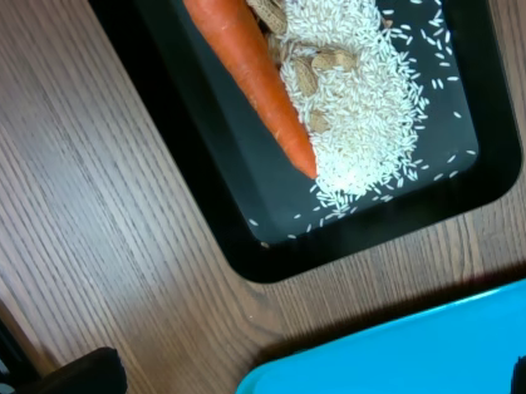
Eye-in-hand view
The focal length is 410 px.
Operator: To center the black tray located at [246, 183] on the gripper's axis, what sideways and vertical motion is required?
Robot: Left: 4.9 cm and down: 2.3 cm.
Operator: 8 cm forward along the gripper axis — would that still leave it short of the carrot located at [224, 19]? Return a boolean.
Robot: True
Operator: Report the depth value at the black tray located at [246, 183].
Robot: ~27.7 cm.
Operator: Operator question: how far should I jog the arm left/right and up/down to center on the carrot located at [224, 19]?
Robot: Left: 5.0 cm and up: 7.6 cm.
